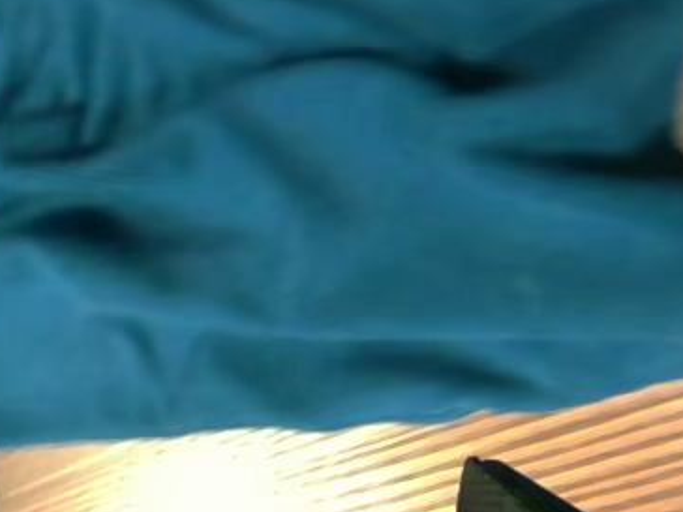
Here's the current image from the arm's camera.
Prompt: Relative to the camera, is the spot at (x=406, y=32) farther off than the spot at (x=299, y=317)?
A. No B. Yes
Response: A

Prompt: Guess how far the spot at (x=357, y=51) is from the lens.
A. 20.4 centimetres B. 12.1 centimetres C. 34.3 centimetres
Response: A

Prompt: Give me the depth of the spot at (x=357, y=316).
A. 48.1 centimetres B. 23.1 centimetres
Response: B

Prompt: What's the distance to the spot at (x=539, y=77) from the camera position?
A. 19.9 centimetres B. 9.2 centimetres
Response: A

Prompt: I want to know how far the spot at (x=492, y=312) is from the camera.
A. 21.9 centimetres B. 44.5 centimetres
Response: A

